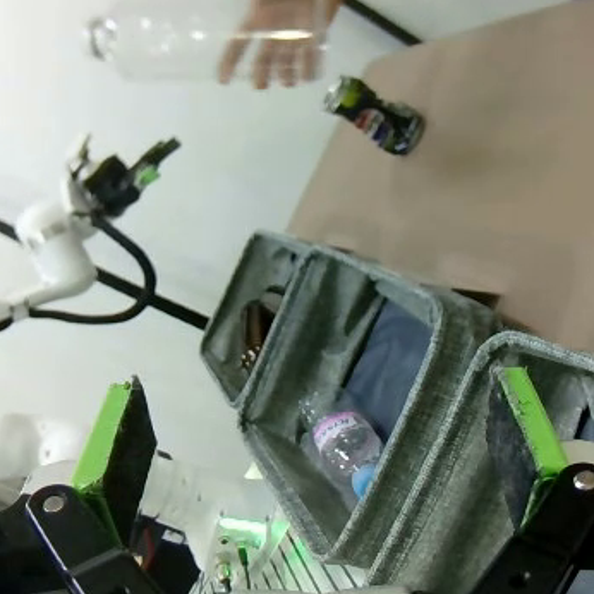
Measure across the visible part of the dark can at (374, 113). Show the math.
Actual size ≈ 12.9 cm
Edges: (336, 88), (417, 142)
Size in the image = sqrt((417 - 336)^2 + (142 - 88)^2) = 97 px
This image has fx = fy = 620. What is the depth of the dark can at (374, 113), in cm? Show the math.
Depth = focal length * actual size / size in the image = 620 * 12.9 / 97 = 82.5 cm
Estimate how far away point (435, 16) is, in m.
1.768
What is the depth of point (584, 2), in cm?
58.4
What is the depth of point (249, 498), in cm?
95.4
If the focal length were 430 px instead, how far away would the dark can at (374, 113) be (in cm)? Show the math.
Depth = focal length * actual size / size in the image = 430 * 12.9 / 97 = 57.2 cm
